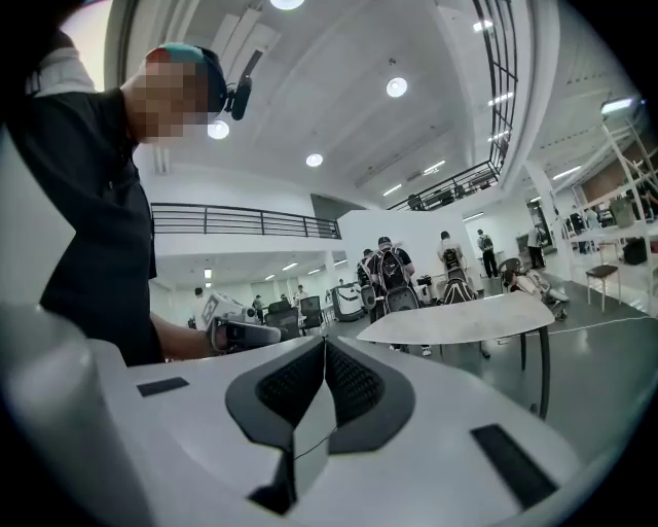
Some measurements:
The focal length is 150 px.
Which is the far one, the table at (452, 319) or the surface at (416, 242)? The surface at (416, 242)
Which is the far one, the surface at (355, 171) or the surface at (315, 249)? The surface at (355, 171)
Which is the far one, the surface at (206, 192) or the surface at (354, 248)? The surface at (354, 248)
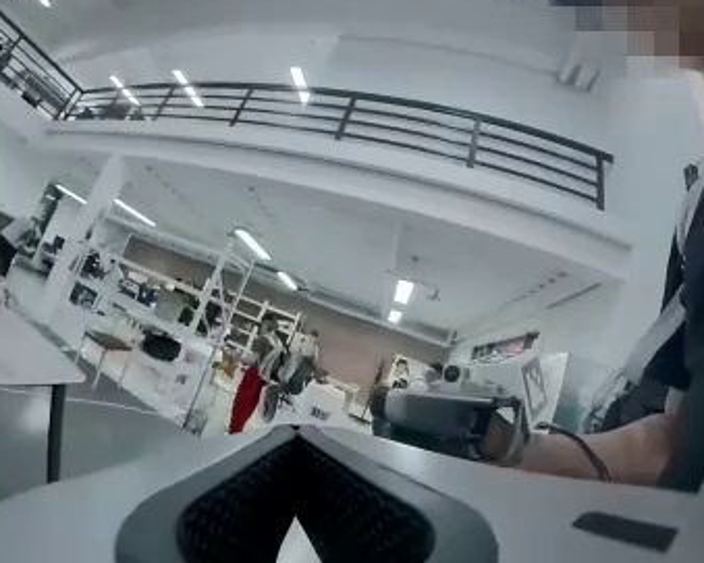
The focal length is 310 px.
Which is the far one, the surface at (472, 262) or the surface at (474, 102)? The surface at (472, 262)
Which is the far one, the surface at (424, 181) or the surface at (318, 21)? The surface at (318, 21)
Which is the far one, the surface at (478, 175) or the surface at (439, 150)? The surface at (439, 150)
